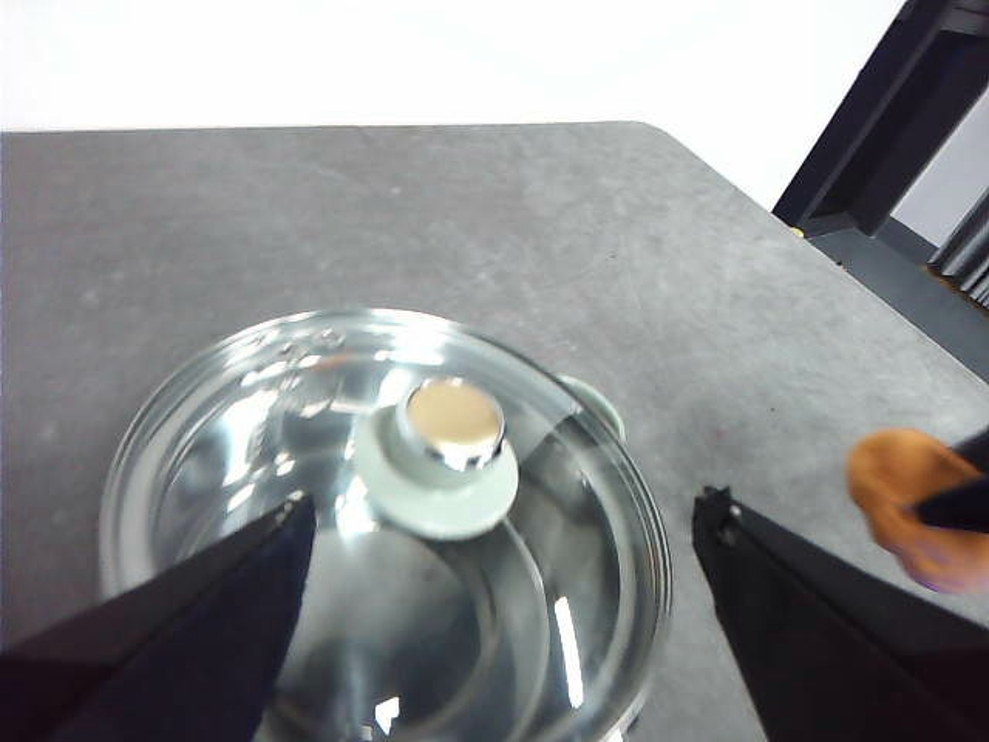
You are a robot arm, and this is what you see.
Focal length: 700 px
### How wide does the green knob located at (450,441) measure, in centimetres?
5.7 centimetres

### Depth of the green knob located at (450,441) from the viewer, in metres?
0.263 metres

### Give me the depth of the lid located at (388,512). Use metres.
0.267 metres

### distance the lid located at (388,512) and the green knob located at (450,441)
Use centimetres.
3.7 centimetres

